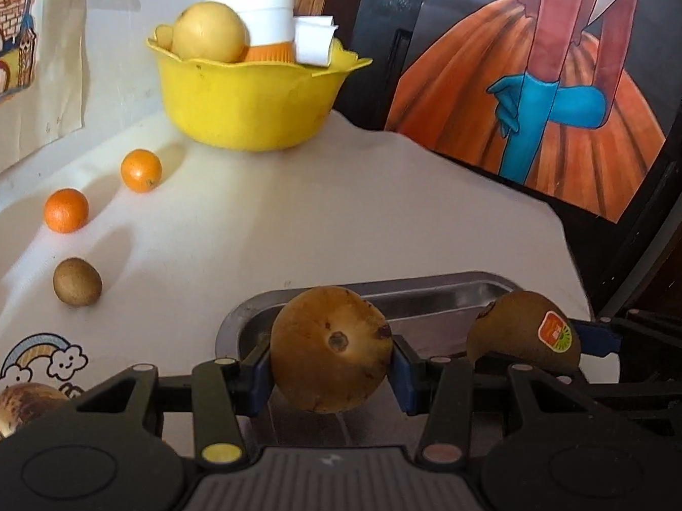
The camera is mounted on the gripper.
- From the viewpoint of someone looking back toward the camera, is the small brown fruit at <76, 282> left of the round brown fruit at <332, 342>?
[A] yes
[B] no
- B
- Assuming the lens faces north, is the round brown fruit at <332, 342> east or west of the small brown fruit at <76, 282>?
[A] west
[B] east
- B
